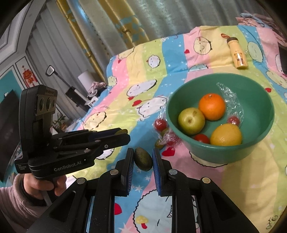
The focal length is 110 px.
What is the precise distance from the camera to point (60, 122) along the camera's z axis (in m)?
1.985

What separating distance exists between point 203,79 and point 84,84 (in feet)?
4.291

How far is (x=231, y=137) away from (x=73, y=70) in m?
1.777

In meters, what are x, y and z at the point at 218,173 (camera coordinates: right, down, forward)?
(0.120, 0.080, 0.132)

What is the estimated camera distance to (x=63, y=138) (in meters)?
0.144

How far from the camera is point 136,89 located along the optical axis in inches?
21.40

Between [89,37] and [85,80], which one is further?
[85,80]

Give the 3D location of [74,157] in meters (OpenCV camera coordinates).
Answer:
(-0.067, 0.034, 0.089)

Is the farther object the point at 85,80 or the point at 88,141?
the point at 85,80

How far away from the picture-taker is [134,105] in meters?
0.429

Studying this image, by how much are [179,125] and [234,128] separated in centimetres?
10.9

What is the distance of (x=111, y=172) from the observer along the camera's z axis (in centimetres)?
7.8

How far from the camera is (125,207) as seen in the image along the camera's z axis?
156 mm

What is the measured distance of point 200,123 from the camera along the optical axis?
18.5 centimetres

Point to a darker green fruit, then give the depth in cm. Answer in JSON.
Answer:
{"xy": [143, 158], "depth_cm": 11.0}

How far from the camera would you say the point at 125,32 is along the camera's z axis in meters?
0.757

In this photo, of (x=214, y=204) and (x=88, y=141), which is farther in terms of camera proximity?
(x=88, y=141)

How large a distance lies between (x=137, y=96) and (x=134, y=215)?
17.23 inches
